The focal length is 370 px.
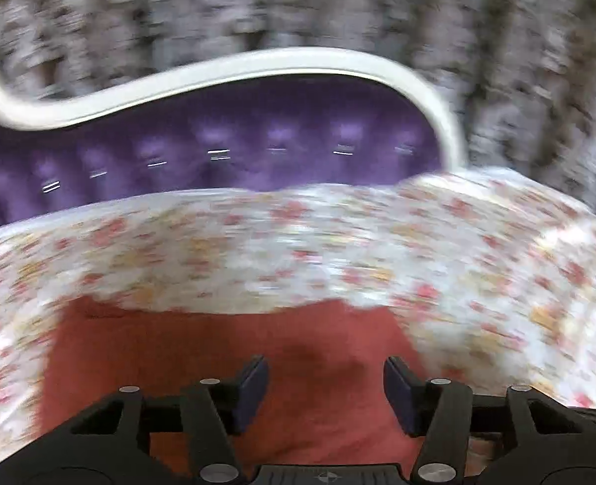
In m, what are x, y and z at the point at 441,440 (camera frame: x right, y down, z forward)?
(0.030, 0.041, 0.065)

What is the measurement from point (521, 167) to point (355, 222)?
48.6cm

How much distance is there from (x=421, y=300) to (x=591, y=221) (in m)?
0.46

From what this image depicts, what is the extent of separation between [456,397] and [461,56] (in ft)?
2.16

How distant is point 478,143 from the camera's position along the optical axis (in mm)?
655

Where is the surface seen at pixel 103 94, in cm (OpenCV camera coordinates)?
(-32.5, -25.1, 51.5)

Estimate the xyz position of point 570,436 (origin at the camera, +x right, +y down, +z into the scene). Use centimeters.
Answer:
(5.8, 4.1, 5.4)

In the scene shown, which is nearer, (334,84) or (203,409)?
(203,409)

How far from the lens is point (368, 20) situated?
51.8cm

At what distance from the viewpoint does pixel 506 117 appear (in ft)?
2.02

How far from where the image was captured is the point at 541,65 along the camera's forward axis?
0.55 meters

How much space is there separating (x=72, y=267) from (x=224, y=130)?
29.5 cm

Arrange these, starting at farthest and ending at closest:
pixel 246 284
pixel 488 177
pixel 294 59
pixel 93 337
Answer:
pixel 488 177
pixel 294 59
pixel 246 284
pixel 93 337

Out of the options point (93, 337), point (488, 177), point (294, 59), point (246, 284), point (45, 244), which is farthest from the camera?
point (488, 177)

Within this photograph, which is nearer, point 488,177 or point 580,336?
point 580,336

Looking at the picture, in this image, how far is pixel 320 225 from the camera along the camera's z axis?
0.49m

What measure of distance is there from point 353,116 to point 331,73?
0.257 feet

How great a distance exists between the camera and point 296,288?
388 mm

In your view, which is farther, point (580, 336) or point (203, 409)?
point (580, 336)

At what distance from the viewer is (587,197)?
0.61 meters

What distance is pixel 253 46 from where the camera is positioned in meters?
0.53

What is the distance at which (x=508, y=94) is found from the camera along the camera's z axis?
0.58 m

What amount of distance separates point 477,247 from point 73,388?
491mm
